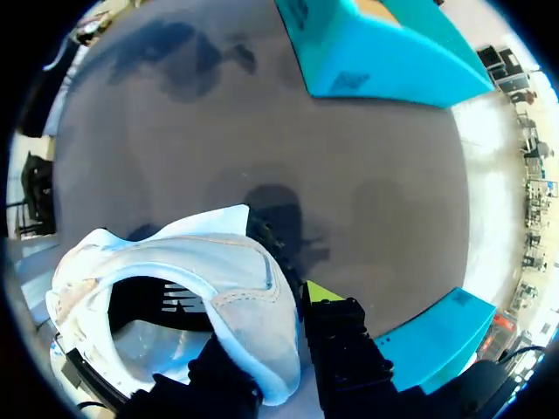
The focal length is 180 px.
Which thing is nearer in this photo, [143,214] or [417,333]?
[143,214]

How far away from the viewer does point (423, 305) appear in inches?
10.58

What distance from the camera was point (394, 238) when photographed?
0.239 m

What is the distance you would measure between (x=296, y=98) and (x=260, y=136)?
70 mm

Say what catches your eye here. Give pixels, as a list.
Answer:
- shoe [175,279]

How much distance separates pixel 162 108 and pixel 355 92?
26.3cm

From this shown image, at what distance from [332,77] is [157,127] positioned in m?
0.229

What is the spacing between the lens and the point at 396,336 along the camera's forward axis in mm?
245

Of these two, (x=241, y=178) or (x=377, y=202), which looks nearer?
(x=241, y=178)

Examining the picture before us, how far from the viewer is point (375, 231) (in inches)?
9.17

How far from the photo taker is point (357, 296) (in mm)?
241

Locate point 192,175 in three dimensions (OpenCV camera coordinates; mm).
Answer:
(-120, -47, 195)

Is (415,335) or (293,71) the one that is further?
(415,335)

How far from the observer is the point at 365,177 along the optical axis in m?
0.222

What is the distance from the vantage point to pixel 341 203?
0.729 ft

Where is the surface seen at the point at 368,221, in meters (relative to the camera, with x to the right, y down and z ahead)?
(0.101, 0.009, 0.230)

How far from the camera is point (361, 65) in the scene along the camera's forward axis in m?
0.128
